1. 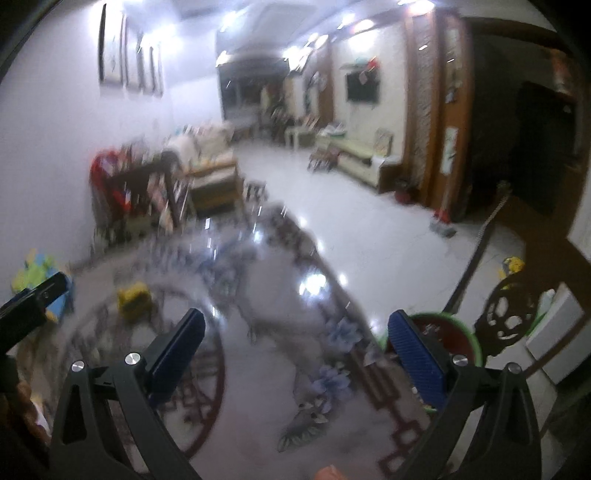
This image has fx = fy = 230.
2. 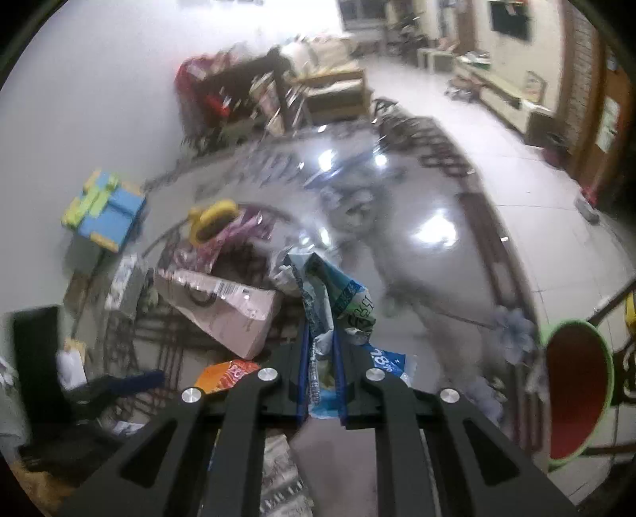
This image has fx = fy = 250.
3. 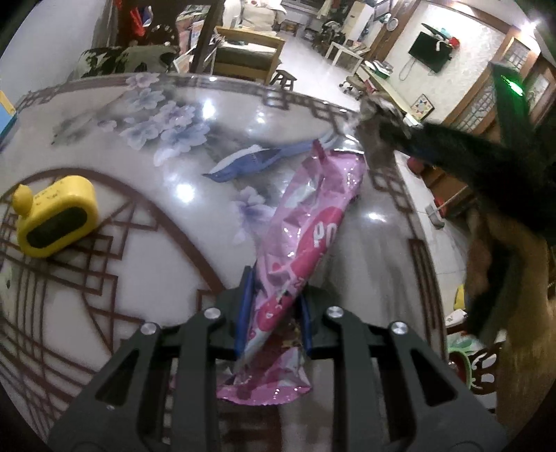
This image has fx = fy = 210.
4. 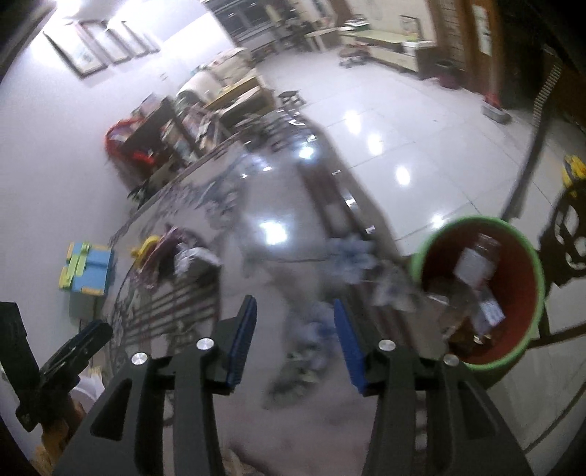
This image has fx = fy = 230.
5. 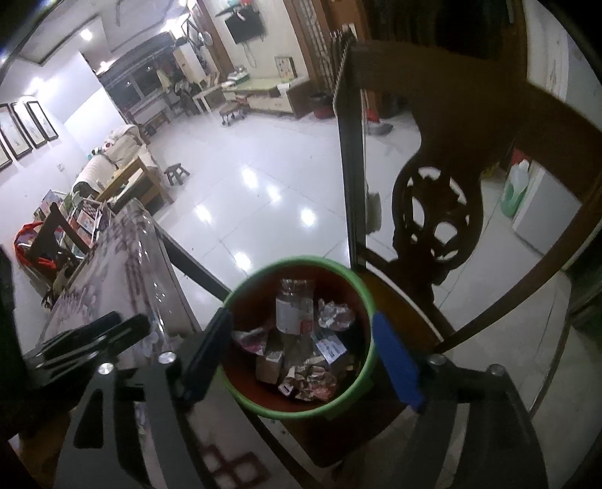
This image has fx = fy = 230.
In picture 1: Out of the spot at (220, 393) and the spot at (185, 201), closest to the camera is the spot at (220, 393).
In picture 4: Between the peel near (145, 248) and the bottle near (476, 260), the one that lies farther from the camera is the peel.
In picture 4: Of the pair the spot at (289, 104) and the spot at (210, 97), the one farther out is the spot at (289, 104).
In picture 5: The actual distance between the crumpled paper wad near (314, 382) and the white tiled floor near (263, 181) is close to 159.5 cm.
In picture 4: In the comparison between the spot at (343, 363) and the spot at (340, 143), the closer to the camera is the spot at (343, 363).
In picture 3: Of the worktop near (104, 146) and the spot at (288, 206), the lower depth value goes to the spot at (288, 206).
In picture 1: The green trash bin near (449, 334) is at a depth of 41.7 cm.
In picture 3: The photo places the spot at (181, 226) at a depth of 16.2 cm.
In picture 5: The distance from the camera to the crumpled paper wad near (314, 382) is 32.5 cm.
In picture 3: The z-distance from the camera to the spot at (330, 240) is 8.9 cm.
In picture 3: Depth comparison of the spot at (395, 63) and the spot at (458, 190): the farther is the spot at (395, 63).
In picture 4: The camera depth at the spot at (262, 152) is 46.1 cm.
